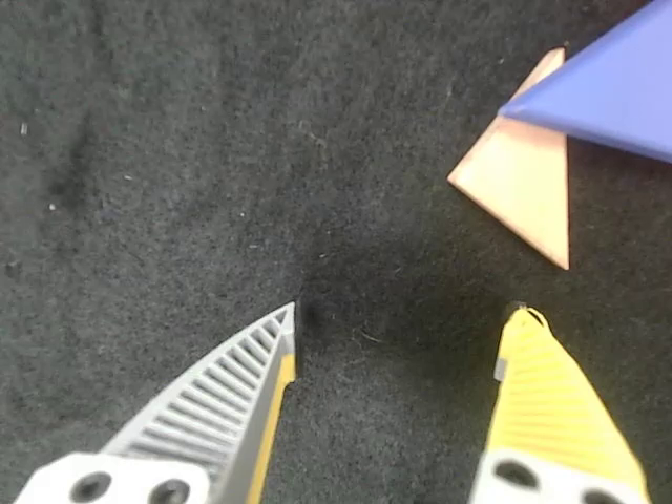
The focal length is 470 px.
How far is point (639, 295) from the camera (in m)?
0.125
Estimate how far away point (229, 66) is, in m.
0.111
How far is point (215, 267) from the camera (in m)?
0.126
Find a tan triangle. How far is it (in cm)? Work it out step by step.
Pixel: (524, 193)
Opposite edges: (506, 224), (565, 148)
Size in pixels = √((565 - 506)² + (224 - 148)²) = 96 px
True size ≈ 2.2 cm
Depth = focal length · true size / size in pixels = 470 · 2.2 / 96 = 10.8 cm
